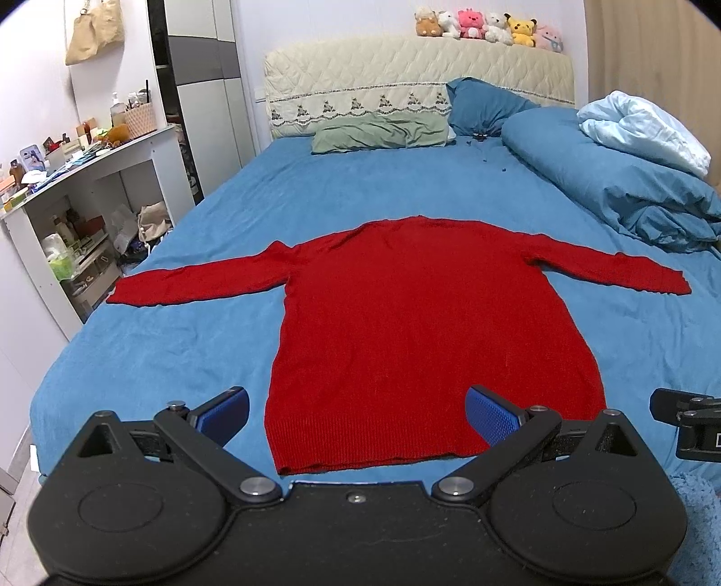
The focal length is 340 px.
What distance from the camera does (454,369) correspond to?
1.219ft

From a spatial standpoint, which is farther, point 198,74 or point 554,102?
point 554,102

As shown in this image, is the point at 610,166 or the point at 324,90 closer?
the point at 610,166

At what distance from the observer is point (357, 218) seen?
0.74m

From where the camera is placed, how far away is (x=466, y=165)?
104.8 centimetres

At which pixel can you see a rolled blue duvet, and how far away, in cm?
(622,190), 55.4 cm

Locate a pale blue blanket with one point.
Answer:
(641, 125)

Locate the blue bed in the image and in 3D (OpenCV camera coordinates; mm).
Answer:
(179, 343), at (-272, 47, 464)

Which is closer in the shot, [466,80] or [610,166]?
[610,166]

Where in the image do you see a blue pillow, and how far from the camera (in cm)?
[483, 107], 132.4 cm

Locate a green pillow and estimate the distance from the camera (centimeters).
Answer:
(379, 132), 130.0 centimeters

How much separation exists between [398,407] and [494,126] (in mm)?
1553

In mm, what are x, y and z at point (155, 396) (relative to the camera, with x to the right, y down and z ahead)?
(-270, 112, 383)

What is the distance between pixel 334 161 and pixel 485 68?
105.4 centimetres

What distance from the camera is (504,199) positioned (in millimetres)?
777

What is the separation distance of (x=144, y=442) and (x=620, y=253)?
30.98 inches

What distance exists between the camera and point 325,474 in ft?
0.94

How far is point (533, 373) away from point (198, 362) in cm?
44.2

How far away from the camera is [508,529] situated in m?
0.04

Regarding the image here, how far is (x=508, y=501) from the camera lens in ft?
0.17

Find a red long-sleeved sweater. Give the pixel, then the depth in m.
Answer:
(418,324), 0.436 m

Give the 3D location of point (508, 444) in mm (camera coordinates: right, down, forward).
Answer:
(39, 34, 74)

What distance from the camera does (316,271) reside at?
0.57m
